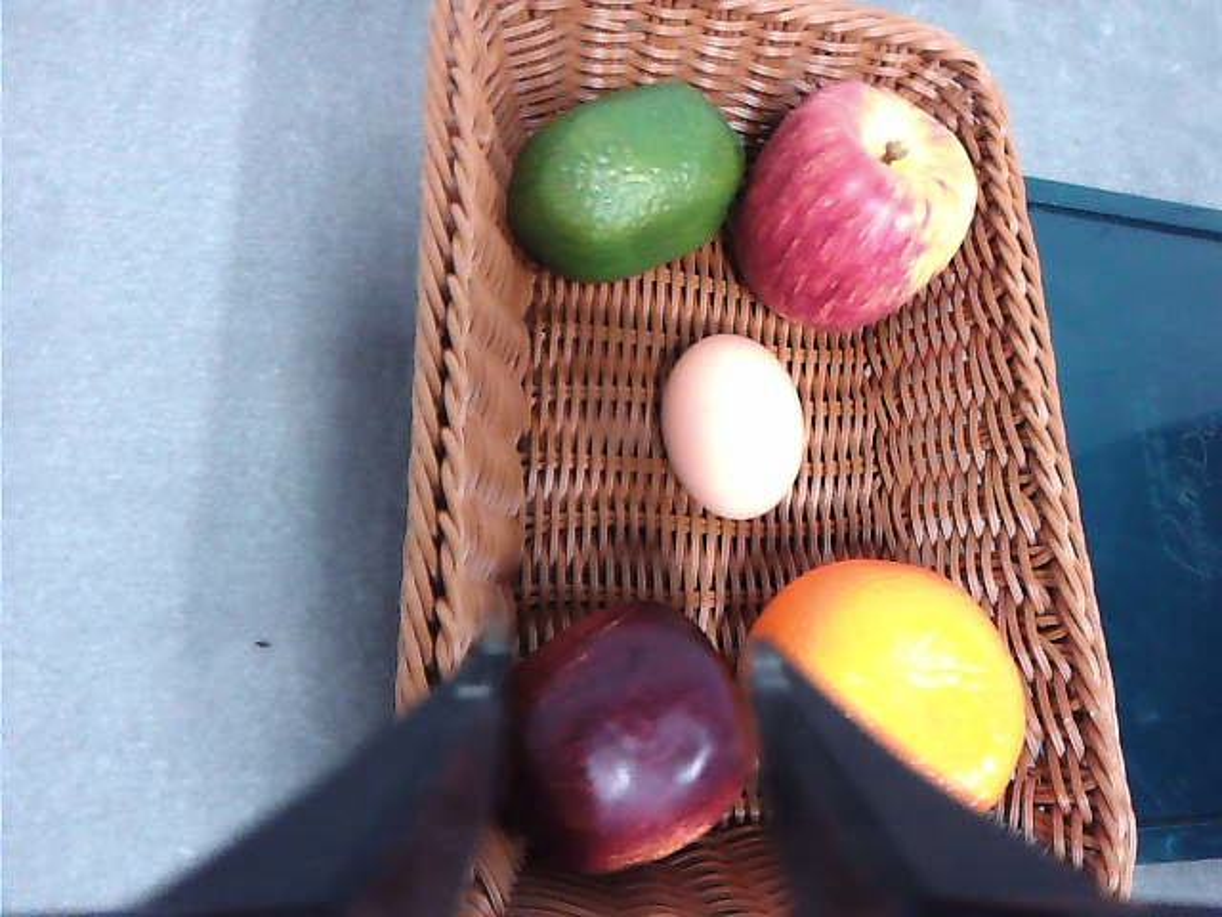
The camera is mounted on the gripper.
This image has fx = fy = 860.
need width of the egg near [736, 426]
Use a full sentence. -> A gripper closing on the egg near [736, 426] needs an opening of about 4.3 cm.
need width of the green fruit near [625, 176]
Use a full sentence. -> A gripper closing on the green fruit near [625, 176] needs an opening of about 5.2 cm.
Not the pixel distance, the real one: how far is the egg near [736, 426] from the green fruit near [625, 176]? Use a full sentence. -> The estimated distance from the green fruit near [625, 176] to the egg near [736, 426] is 8.0 cm.
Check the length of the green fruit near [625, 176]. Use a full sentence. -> The maximum extent of the green fruit near [625, 176] is roughly 8.0 cm.
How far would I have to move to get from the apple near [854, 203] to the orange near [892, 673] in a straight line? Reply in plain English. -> Straight-line distance, the apple near [854, 203] to the orange near [892, 673]: 13.4 cm.
